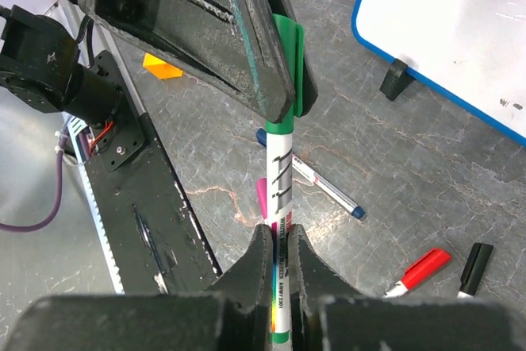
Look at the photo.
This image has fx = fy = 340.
If the arm jogs its gripper a bit to the right in the camera image, does that move it toward or away from the marker seen at (480, 252)?
Answer:
toward
Would a gripper entering from the left border of the photo reach the whiteboard seen at (520, 59) sooner than one entering from the right border?
Answer:
no
